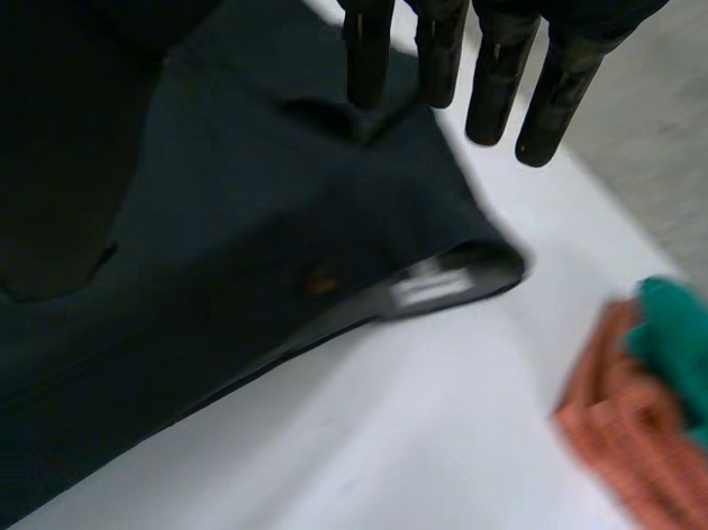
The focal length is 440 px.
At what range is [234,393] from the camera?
0.721ft

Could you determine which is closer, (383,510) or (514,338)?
(383,510)

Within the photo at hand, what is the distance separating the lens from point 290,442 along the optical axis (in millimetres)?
222

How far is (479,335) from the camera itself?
0.335m

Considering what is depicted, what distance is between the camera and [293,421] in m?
0.229

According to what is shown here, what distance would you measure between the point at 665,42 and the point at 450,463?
1.882 ft

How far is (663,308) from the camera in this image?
0.336 m

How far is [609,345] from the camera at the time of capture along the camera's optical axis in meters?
0.379

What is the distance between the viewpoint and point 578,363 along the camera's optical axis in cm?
37.6

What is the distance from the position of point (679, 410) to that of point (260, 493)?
10.45 inches

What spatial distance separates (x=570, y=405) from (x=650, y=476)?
0.063 m

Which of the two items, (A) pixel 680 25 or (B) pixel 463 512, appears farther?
(A) pixel 680 25

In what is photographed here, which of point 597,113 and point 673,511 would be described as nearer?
point 673,511

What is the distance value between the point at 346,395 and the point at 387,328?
58mm

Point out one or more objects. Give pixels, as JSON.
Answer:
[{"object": "shirt", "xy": [218, 219]}]

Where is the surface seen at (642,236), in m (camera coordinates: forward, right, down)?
(0.632, 0.413, -0.041)

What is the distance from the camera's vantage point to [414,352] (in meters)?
0.294

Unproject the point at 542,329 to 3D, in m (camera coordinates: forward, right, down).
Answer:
(0.380, 0.161, 0.055)
